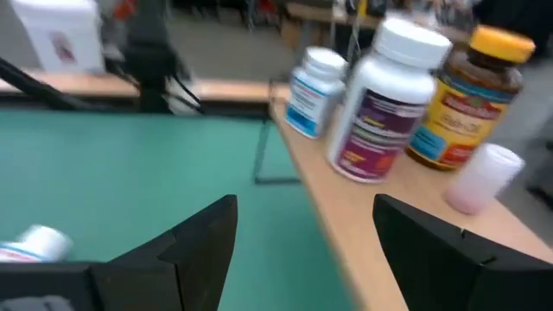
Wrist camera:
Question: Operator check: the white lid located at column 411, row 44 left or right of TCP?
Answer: To bring the tool in line with the white lid located at column 411, row 44, nudge it right.

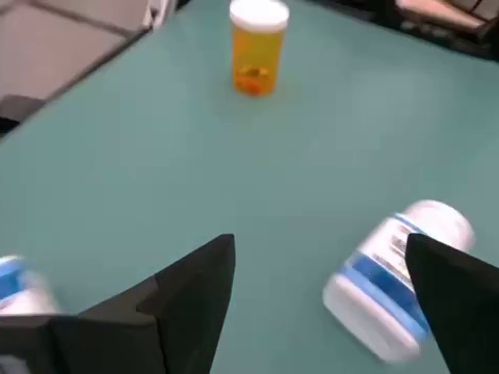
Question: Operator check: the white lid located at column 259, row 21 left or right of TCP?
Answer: To bring the tool in line with the white lid located at column 259, row 21, nudge it left.

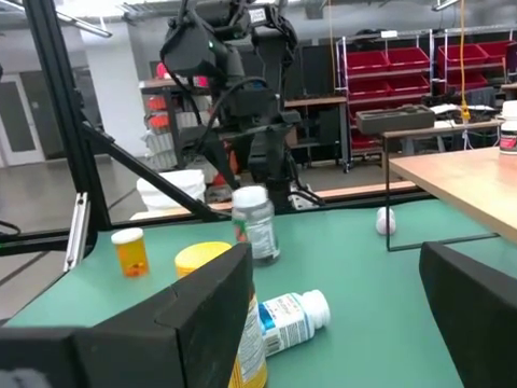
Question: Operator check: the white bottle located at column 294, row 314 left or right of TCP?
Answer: To bring the tool in line with the white bottle located at column 294, row 314, nudge it left.

